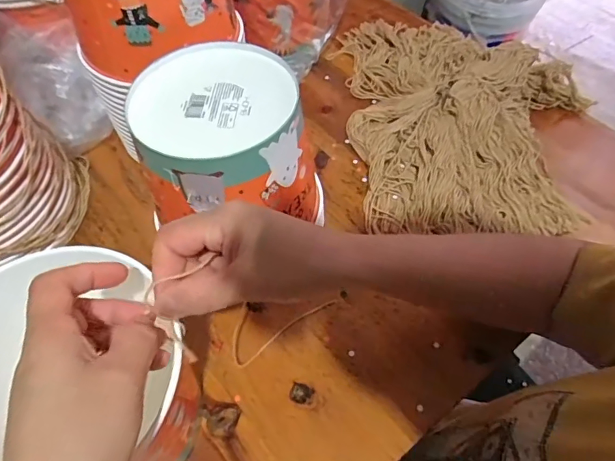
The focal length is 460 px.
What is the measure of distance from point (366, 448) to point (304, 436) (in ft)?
0.164

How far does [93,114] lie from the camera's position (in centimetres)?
53.3

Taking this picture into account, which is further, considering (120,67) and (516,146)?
(516,146)

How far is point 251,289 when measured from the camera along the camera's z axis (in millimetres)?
260

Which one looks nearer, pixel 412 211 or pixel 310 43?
pixel 412 211

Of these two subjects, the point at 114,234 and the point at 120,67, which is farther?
the point at 114,234

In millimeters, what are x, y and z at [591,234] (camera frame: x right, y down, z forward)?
(285, 4, 456)

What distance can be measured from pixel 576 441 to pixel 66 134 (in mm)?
532

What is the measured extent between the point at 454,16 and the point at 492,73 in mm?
901

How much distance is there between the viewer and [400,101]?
0.537 metres

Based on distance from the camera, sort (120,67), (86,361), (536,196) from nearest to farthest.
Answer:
(86,361)
(120,67)
(536,196)

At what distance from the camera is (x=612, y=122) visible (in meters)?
1.504

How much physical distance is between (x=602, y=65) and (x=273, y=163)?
188.5 cm

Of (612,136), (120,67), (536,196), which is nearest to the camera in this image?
(120,67)

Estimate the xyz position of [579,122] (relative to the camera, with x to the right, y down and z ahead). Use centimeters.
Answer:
(33.1, -13.1, 55.4)

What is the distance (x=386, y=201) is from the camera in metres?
0.476

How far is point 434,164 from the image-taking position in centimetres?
48.4

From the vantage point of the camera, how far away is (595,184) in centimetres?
49.0

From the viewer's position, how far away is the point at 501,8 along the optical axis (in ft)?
4.186

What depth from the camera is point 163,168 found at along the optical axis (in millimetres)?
326

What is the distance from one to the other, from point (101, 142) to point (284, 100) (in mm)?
300

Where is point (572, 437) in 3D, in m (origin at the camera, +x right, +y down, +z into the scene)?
(0.136, 0.107, 0.235)

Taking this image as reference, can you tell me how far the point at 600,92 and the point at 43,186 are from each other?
1.785m
